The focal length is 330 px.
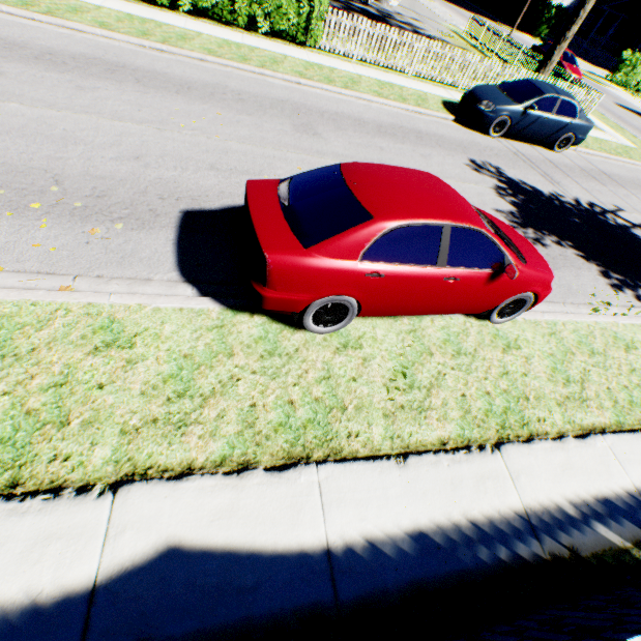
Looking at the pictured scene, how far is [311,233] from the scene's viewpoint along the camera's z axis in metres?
3.54

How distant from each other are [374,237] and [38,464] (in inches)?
144

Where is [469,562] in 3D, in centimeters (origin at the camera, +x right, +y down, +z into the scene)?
(140, 228, 313)

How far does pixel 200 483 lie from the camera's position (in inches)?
117

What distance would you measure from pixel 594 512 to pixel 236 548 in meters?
3.95

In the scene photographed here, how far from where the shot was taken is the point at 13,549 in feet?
8.01

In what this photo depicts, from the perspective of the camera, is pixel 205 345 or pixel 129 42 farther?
pixel 129 42

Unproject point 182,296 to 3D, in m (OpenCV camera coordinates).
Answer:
(-1.72, -0.30, 4.14)

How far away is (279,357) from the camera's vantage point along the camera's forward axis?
13.0 ft

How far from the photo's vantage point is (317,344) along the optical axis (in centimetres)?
421

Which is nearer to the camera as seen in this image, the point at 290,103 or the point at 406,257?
the point at 406,257

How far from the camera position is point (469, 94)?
37.5 feet

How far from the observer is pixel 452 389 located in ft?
14.1

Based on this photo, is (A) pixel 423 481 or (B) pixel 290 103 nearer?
(A) pixel 423 481

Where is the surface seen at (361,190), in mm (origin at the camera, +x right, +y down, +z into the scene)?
(473, -1492, 3774)

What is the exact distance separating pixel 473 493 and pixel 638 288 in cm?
736

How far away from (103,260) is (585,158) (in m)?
16.9

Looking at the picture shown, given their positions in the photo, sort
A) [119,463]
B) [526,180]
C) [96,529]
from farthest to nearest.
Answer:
[526,180], [119,463], [96,529]

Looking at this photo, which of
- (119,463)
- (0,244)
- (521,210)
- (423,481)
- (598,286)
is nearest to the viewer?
(119,463)

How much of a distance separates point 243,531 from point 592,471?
4200 millimetres

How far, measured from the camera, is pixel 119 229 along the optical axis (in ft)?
15.4

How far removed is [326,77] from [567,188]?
8495 mm

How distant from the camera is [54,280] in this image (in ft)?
13.0
